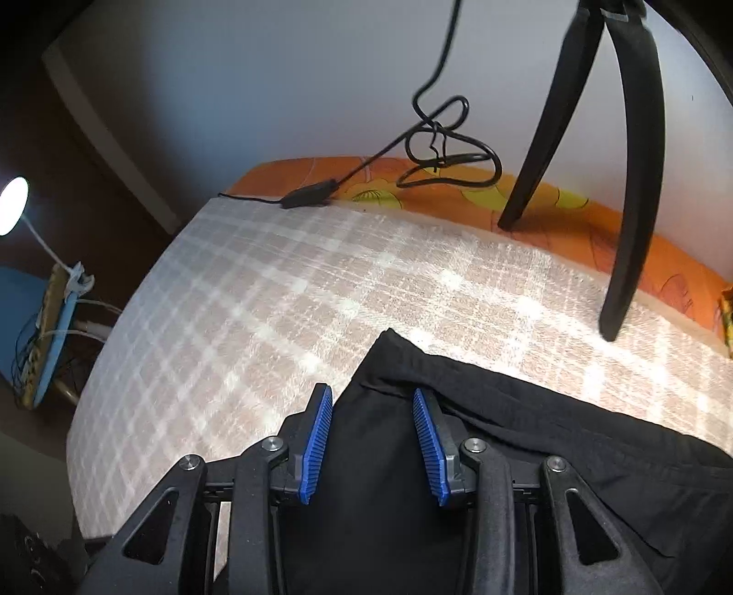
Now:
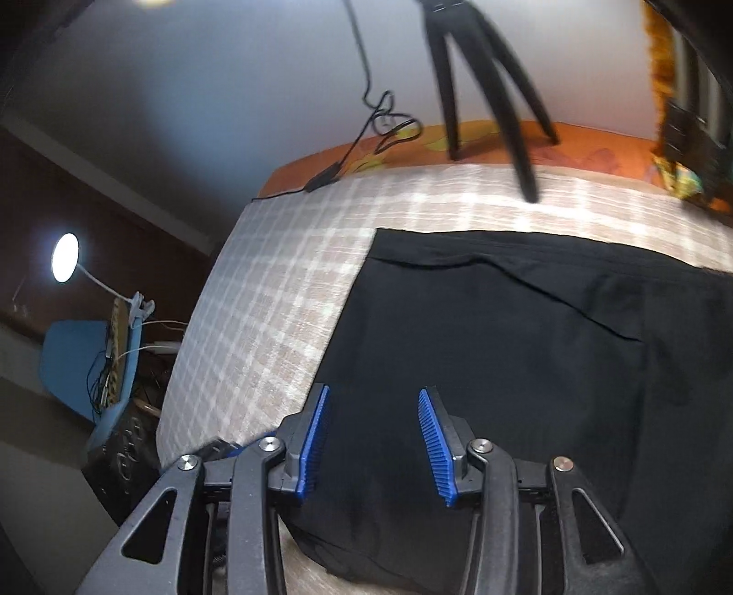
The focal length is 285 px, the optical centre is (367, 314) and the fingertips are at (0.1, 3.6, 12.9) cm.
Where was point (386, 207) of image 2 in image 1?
[395, 276]
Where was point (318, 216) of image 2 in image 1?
[287, 250]
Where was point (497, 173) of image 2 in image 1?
[572, 277]
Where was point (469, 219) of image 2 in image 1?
[525, 347]
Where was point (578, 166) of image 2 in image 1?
[657, 295]
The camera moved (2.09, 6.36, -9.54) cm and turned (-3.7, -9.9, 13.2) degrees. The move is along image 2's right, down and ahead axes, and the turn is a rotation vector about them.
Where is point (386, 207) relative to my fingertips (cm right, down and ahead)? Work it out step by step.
Match in image 1: (395, 276)
Lens distortion: small
Without the rotation = (395, 276) rotated by (3.7, 9.9, -13.2) degrees = (434, 244)
Disparity in x = 434 - 386 = 48 px
Pixels from centre = 434 - 367 = 67 px
Depth = (focal length × move right - pixels from centre × move ahead) / disparity = (285 × 2.09 - 67 × (-9.54)) / 48 = (595.65 - (-639.18)) / 48 = 1234.83 / 48 = 25.7 cm
Right of the camera ≈ 1.8 cm
Down from the camera ≈ -10.2 cm
Offset = (right, down, depth) - fingertips = (1.8, -10.2, 25.7) - (0.1, 3.6, 12.9) = (1.7, -13.8, 12.8) cm
Is that point where the fingertips would close? no
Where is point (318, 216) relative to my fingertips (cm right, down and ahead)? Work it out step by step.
Match in image 1: (287, 250)
Lens distortion: too large to triangulate
Depth by eye ≈ 33.1 cm
Right of the camera ≈ -6.1 cm
Down from the camera ≈ -12.0 cm
Offset = (right, down, depth) - fingertips = (-6.1, -12.0, 33.1) - (0.1, 3.6, 12.9) = (-6.2, -15.6, 20.2) cm
Is that point where the fingertips would close? no
